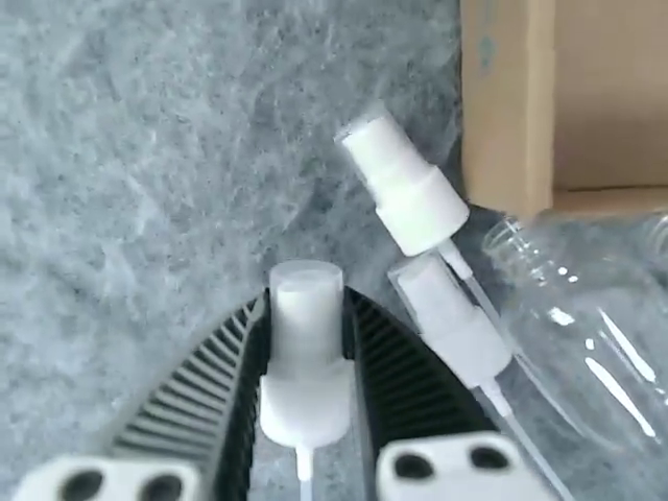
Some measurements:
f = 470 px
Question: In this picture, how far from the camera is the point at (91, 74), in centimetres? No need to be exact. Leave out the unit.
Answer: 14

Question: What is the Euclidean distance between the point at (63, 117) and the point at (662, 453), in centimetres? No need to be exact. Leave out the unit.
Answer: 22

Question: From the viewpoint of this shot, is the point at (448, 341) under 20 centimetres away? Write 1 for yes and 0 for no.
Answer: 1

